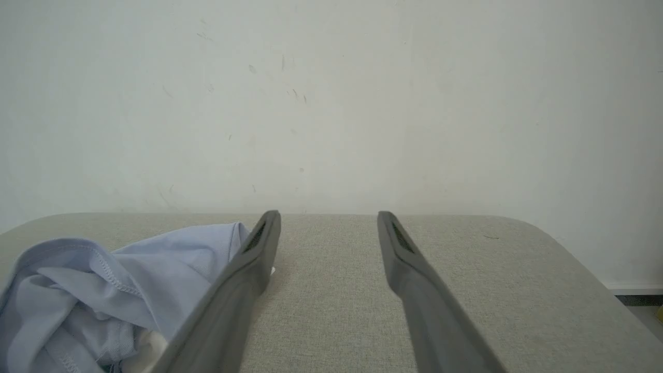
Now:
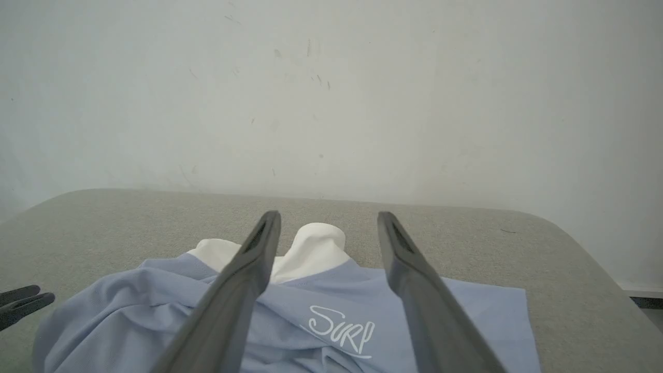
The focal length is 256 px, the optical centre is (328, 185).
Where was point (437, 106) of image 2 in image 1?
[414, 116]
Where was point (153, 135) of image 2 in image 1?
[127, 155]
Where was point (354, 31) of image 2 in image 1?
[327, 45]
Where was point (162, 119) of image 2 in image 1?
[136, 138]
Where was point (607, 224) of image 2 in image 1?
[588, 225]
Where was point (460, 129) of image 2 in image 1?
[438, 138]
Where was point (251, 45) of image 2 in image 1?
[225, 61]
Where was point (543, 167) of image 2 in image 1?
[521, 171]
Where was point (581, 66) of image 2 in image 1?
[550, 71]
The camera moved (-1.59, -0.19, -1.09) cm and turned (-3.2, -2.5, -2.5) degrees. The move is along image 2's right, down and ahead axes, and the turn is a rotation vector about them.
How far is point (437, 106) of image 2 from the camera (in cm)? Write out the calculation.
Same point in image 1: (414, 116)
Lens distortion: small
With the camera's turn undone = (414, 116) rotated by (3.2, 2.5, 2.5) degrees = (432, 103)
Disparity in x = 432 - 437 = -5 px, too small to triangulate
Depth by eye ≈ 48.8 cm
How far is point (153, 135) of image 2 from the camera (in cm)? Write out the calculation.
Same point in image 1: (127, 155)
Lens distortion: small
With the camera's turn undone = (127, 155) rotated by (3.2, 2.5, 2.5) degrees = (145, 133)
Disparity in x = 145 - 153 = -8 px, too small to triangulate
Depth by eye ≈ 64.9 cm
